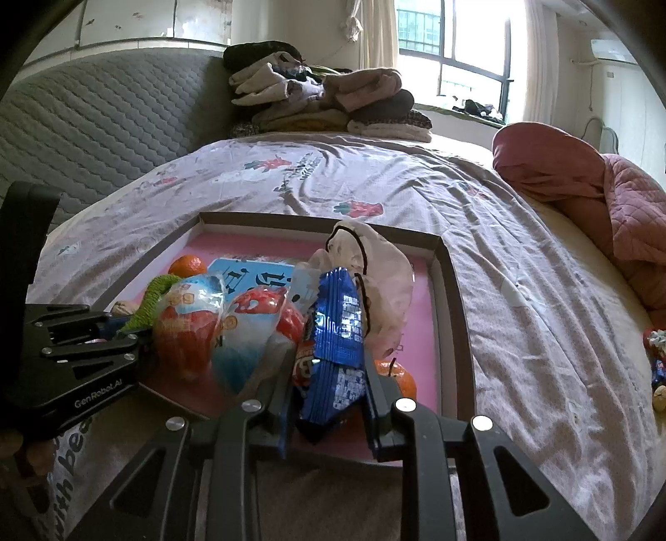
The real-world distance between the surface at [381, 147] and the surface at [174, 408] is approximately 0.758m.
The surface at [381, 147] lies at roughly 0.649m from the camera.
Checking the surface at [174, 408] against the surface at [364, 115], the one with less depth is the surface at [174, 408].
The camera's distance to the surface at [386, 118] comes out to 0.914m.
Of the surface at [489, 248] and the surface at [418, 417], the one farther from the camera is the surface at [489, 248].
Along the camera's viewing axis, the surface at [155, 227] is 0.320m out.
